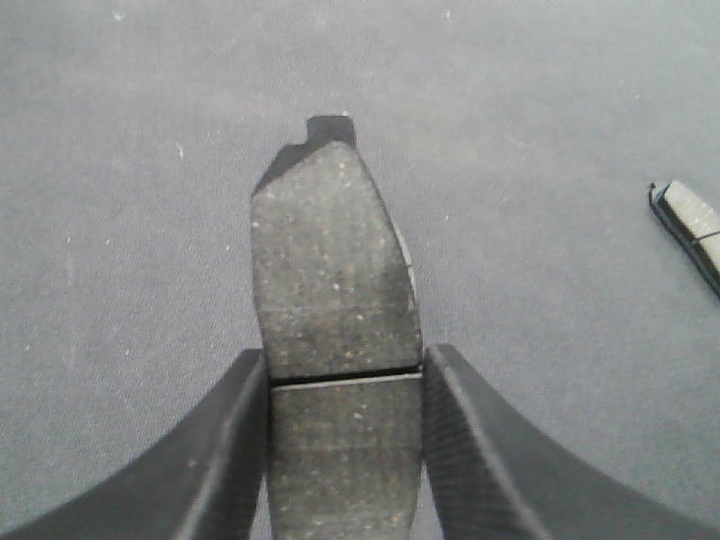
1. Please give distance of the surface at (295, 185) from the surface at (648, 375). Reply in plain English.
Just about 0.315m.
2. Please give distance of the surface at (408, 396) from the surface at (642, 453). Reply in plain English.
Just about 0.270m.
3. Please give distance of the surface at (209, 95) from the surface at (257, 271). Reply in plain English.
Just about 0.320m.
